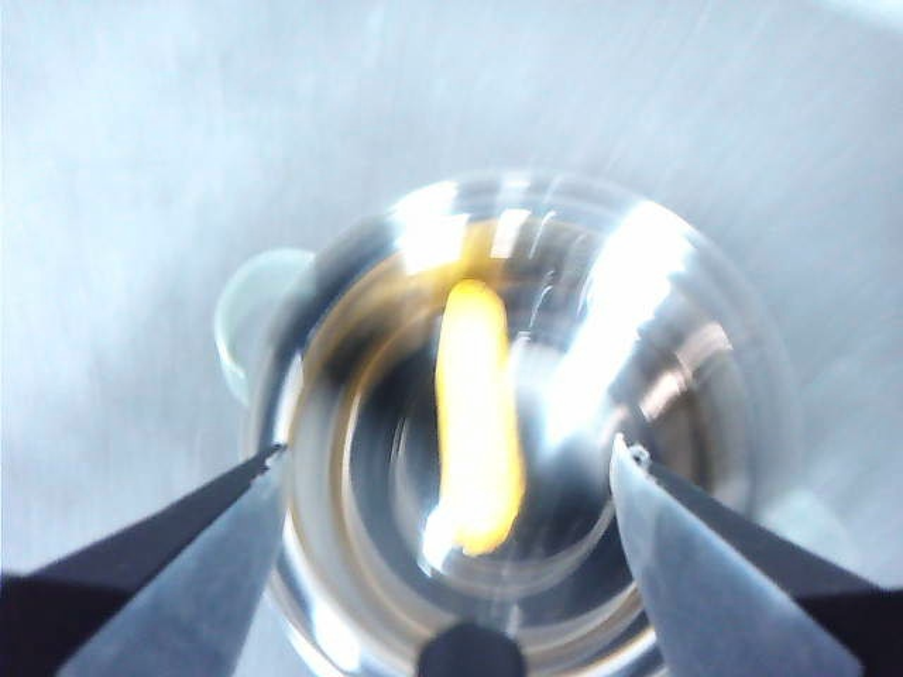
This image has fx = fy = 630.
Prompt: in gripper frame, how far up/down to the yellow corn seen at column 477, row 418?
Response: Down 8.5 cm.

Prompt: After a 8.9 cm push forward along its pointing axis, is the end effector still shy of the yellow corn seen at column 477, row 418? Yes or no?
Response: Yes.

